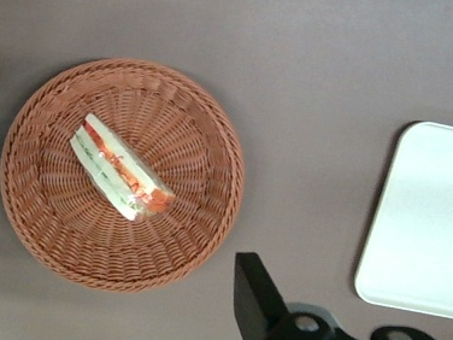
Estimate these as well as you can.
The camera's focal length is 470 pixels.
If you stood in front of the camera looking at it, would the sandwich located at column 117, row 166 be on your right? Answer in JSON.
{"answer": "yes"}
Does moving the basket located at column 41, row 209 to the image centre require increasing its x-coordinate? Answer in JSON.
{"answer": "yes"}
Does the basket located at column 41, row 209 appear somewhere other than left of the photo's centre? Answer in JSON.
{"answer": "no"}
